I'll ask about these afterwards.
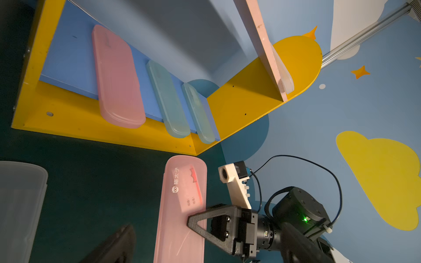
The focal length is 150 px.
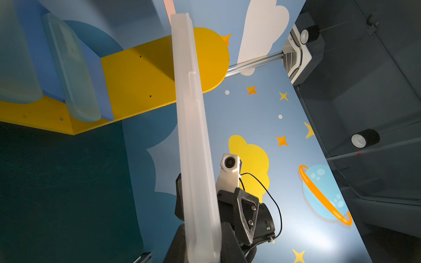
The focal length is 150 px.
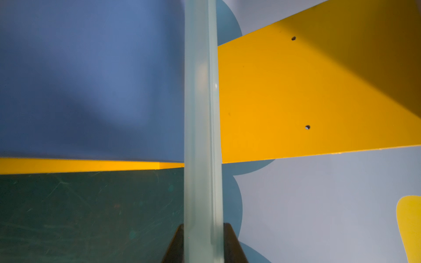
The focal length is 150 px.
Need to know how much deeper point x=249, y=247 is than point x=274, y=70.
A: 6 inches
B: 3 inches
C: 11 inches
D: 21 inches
C
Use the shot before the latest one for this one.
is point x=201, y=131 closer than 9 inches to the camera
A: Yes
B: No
A
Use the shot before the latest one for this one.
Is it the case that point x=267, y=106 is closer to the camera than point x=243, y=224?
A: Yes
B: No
B
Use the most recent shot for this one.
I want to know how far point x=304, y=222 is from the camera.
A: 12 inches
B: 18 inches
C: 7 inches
B
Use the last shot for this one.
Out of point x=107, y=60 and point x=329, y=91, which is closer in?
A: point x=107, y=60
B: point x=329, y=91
A
